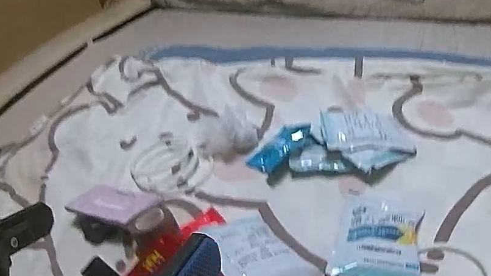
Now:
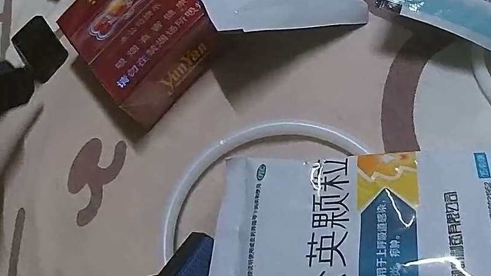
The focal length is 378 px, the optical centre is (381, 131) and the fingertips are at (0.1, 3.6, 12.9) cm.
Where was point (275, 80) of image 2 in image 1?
out of view
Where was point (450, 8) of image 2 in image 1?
[364, 272]
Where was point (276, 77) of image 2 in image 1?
out of view
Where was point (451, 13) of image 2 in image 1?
[365, 275]
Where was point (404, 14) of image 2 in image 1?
out of view
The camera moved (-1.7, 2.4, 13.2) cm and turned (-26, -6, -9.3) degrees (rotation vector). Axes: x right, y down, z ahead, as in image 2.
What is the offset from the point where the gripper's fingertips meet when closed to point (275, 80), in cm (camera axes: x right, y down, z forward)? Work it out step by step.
Same point in image 1: out of view, so can't triangulate
Estimated depth ~ 13.9 cm
Right of the camera ~ -4.1 cm
Down from the camera ~ -1.9 cm
From the fingertips = (right, down, depth) - fingertips = (-4.1, -1.9, 13.9) - (0.1, 3.6, 12.9) = (-4.2, -5.5, 1.0) cm
Between the fingers? no
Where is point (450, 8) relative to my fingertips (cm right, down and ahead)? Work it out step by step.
Same point in image 1: (364, 272)
Lens distortion: too large to triangulate
Estimated depth ~ 13.6 cm
Right of the camera ~ 2.6 cm
Down from the camera ~ -4.7 cm
From the fingertips = (right, down, depth) - fingertips = (2.6, -4.7, 13.6) - (0.1, 3.6, 12.9) = (2.5, -8.3, 0.7) cm
Between the fingers? no
